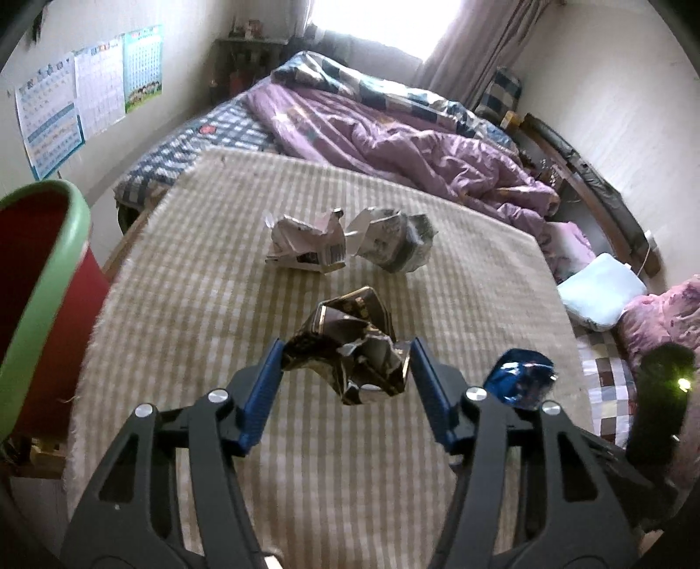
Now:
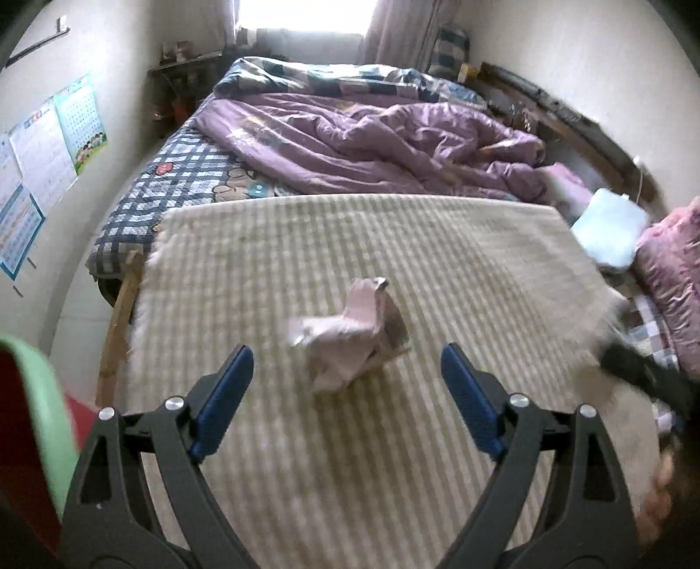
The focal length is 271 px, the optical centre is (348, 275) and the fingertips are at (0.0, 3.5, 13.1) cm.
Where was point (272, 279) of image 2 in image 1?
[266, 202]
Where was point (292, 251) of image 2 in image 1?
[287, 191]
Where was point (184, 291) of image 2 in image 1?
[202, 194]
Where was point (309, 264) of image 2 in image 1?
[295, 201]
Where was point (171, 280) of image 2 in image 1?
[195, 186]
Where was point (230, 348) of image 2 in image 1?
[220, 232]
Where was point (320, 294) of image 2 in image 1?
[296, 218]
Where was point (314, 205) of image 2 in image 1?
[314, 169]
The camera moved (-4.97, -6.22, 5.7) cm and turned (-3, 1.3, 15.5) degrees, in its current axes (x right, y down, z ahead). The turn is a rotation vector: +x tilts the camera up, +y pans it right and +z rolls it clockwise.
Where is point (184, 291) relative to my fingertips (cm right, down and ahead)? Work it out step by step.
In image 1: (202, 194)
Lens distortion: too large to triangulate
Estimated depth ≈ 16.8 cm
Right of the camera ≈ -11.7 cm
Down from the camera ≈ 1.2 cm
Offset = (right, down, depth) - fingertips = (-11.7, 1.2, 16.8) - (0.0, 3.5, 13.1) = (-11.7, -2.3, 3.7) cm
Between the fingers? no
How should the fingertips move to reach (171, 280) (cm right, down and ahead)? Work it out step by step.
In image 1: (195, 186)
Lens distortion: too large to triangulate
Estimated depth ≈ 17.0 cm
Right of the camera ≈ -13.1 cm
Down from the camera ≈ 0.4 cm
Offset = (right, down, depth) - fingertips = (-13.1, 0.4, 17.0) - (0.0, 3.5, 13.1) = (-13.1, -3.1, 3.9) cm
Between the fingers? no
